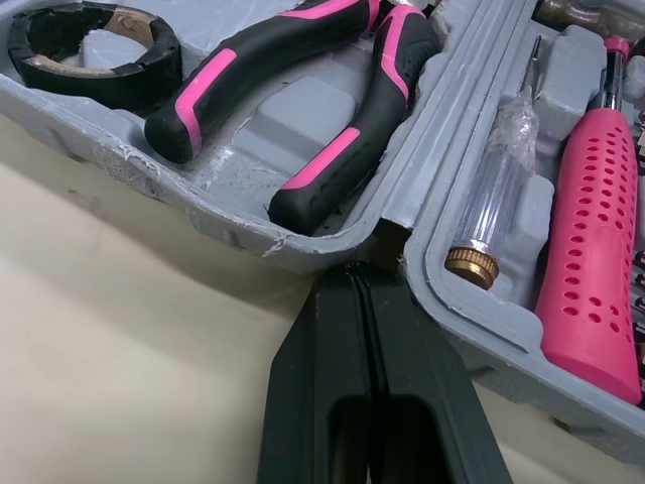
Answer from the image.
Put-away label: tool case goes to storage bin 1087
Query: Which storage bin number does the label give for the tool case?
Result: The label gives storage bin 1087 for the tool case.
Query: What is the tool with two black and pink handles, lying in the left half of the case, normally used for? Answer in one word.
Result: Gripping
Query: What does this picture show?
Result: A black gripper is at the edge of an open grey tool case holding black and pink tools and a roll of black tape, on a pale surface.
Query: Check if the black tape roll at 96,41 is closer to camera than pixel 299,208.
Result: no
Query: Please determine how far apart pixel 235,83 and pixel 65,218 are. Measure in centimeters.
Result: A straight line from pixel 235,83 to pixel 65,218 would be 5.6 centimetres long.
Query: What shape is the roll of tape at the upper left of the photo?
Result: A round ring
Query: For this image, is the camera closer to pixel 235,83 or not, when compared with pixel 456,303?
Result: no
